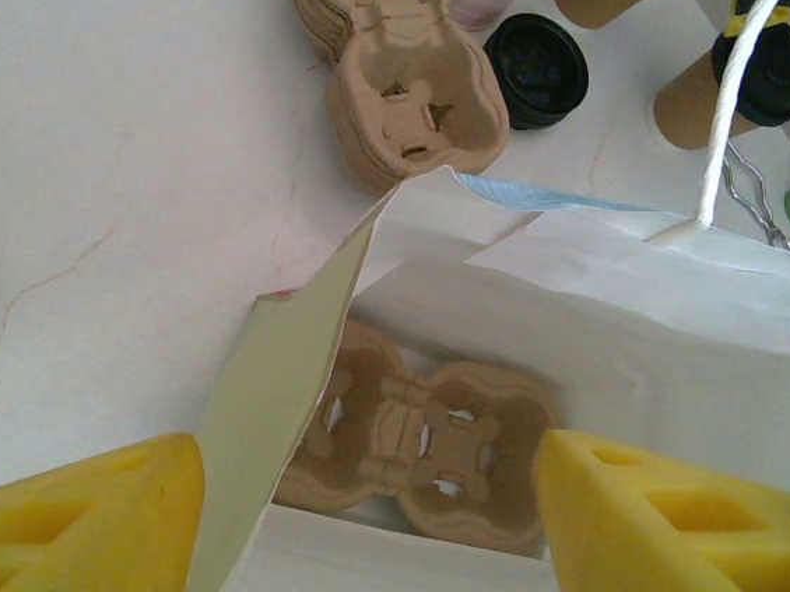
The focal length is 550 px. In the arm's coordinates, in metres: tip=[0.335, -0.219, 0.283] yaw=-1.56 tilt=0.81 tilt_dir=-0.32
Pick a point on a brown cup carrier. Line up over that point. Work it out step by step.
Brown cup carrier: at (445, 441)
Where the gripper would land: (229, 440)
Error right in the picture ≈ 0.143 m
Error up in the picture ≈ -0.003 m
Picture right, in the arm's axes = (cos(yaw), sin(yaw)) = (cos(-1.56), sin(-1.56)) = (0.011, -1.000)
Picture up, in the arm's axes = (-sin(yaw), cos(yaw)) = (1.000, 0.011)
Move = error right × picture right + error up × picture up = 0.143 × (0.011, -1.000) + (-0.003) × (1.000, 0.011) = (-0.001, -0.143) m
Target = tip + move = (0.335, -0.219) + (-0.001, -0.143) = (0.334, -0.362) m
Length of the move = √((-0.001)² + (-0.143)²) = 0.143 m
Lined up already (within 0.02 m)? 0.143 ≥ 0.02, so no
